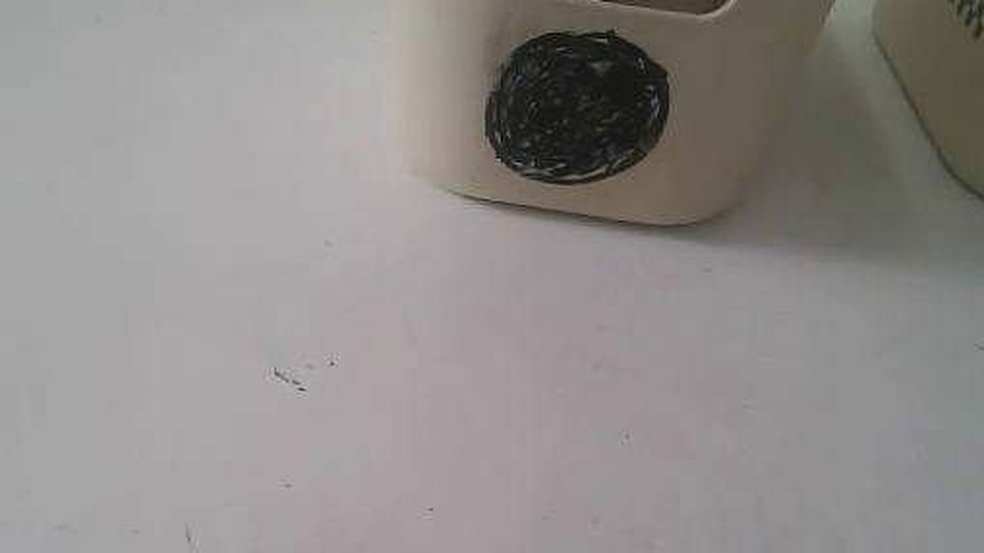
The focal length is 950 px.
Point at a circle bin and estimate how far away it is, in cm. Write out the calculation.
Pixel: (723, 113)
Edge pixels: (401, 111), (781, 111)
Size in pixels = 781 - 401 = 380 px
Physical size ≈ 14.7 cm
Distance = focal length * physical size / size in pixels = 950 * 14.7 / 380 = 36.8 cm
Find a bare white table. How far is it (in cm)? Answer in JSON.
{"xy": [107, 424], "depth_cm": 28.8}
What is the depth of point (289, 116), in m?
0.434
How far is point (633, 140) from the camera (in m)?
0.362
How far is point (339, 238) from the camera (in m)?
0.372
